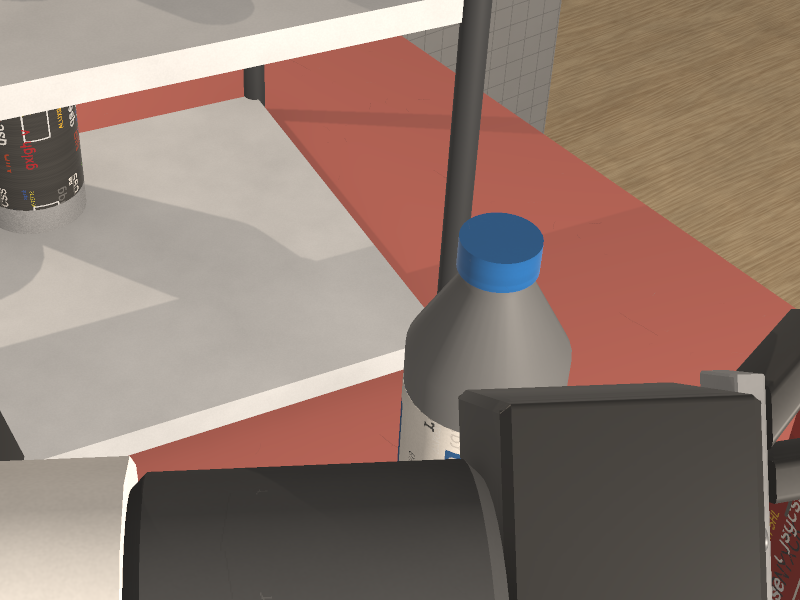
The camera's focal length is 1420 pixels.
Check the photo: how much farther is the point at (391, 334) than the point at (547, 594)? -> 446 millimetres
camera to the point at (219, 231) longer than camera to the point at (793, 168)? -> No
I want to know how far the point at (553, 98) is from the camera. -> 2151 millimetres
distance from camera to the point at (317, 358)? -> 678 millimetres
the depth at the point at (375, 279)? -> 726 millimetres
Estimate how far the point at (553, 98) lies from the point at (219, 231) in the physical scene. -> 1463 millimetres
